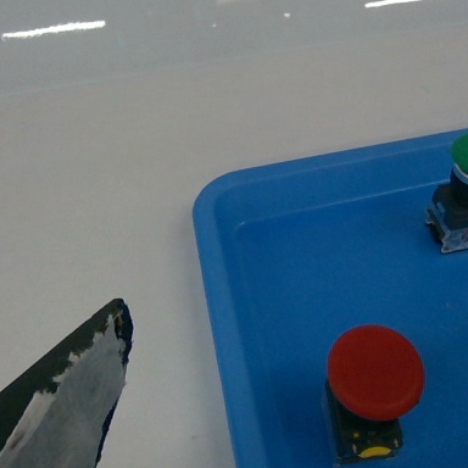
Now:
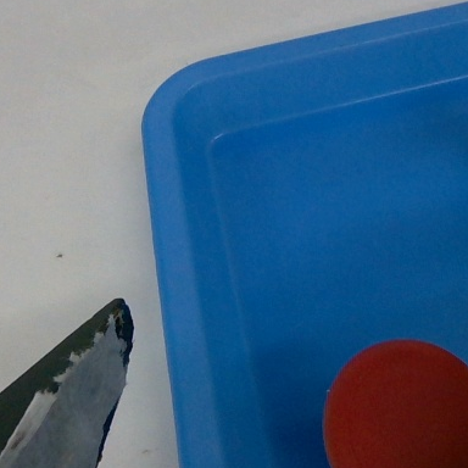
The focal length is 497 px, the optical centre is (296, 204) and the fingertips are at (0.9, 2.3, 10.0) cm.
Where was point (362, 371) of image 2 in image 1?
[350, 341]
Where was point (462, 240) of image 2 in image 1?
[413, 295]
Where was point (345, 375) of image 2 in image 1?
[337, 344]
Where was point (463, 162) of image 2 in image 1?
[413, 244]
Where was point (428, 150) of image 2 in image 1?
[388, 236]
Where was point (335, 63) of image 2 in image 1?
[323, 177]
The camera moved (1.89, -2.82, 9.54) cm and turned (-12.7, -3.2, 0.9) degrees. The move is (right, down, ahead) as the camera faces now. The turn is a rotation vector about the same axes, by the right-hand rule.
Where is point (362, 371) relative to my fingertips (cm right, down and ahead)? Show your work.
In image 1: (350, 341)
Lens distortion: small
Corrected for the turn = (350, 341) rotated by (12.7, 3.2, -0.9) degrees = (377, 227)
Parallax in y = 227 - 371 = -144 px
Pixels from centre = 227 - 204 = 23 px
Depth = (focal length * move down - pixels from centre * move ahead) / parallax = (497 * (-2.82) - 23 * 9.54) / (-144) = (-1401.54 - 219.42) / (-144) = -1620.96 / (-144) = 11.3 cm
Right of the camera = (x - centre x) * depth / focal length = (362 - 296) * 11.3 / 497 = 1.5 cm
Down from the camera = (y - centre y) * depth / focal length = (371 - 204) * 11.3 / 497 = 3.8 cm
Offset = (right, down, depth) - fingertips = (1.5, 3.8, 11.3) - (0.9, 2.3, 10.0) = (0.6, 1.5, 1.3) cm
Between the fingers? no
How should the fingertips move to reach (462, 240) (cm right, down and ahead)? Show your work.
In image 1: (413, 295)
Lens distortion: small
Corrected for the turn = (413, 295) rotated by (12.7, 3.2, -0.9) degrees = (441, 182)
Parallax in y = 182 - 240 = -58 px
Pixels from centre = 182 - 204 = -22 px
Depth = (focal length * move down - pixels from centre * move ahead) / parallax = (497 * (-2.82) - (-22) * 9.54) / (-58) = (-1401.54 - (-209.88)) / (-58) = -1191.66 / (-58) = 20.5 cm
Right of the camera = (x - centre x) * depth / focal length = (462 - 296) * 20.5 / 497 = 6.8 cm
Down from the camera = (y - centre y) * depth / focal length = (240 - 204) * 20.5 / 497 = 1.5 cm
Offset = (right, down, depth) - fingertips = (6.8, 1.5, 20.5) - (0.9, 2.3, 10.0) = (5.9, -0.8, 10.5) cm
Between the fingers? no
